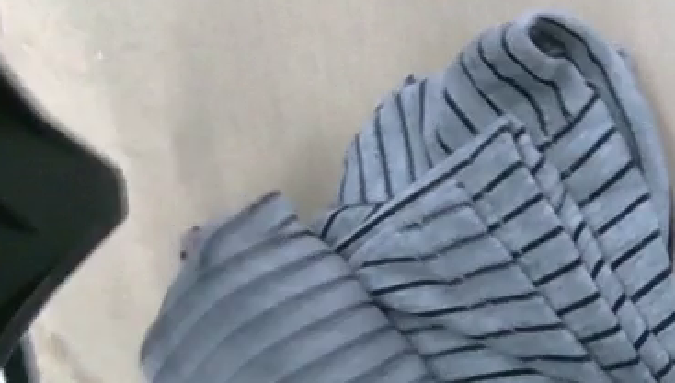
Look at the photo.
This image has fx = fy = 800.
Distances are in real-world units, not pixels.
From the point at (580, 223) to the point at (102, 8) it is 140 mm.
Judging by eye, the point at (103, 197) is 163 mm from the camera.
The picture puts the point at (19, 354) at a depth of 263 mm.
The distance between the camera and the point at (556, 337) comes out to 124 mm.
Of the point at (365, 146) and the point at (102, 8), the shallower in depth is the point at (365, 146).
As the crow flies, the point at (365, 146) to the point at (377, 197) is 10 mm.
